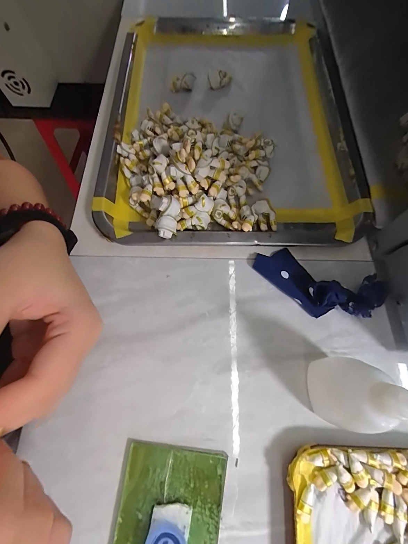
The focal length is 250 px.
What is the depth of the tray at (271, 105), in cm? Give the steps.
Opposite edges: (91, 203), (372, 203)
Real span ≈ 32.2 cm
Span in the image = 372 - 91 = 281 px
Depth = focal length × real span / span in the image = 250 × 32.2 / 281 = 28.6 cm
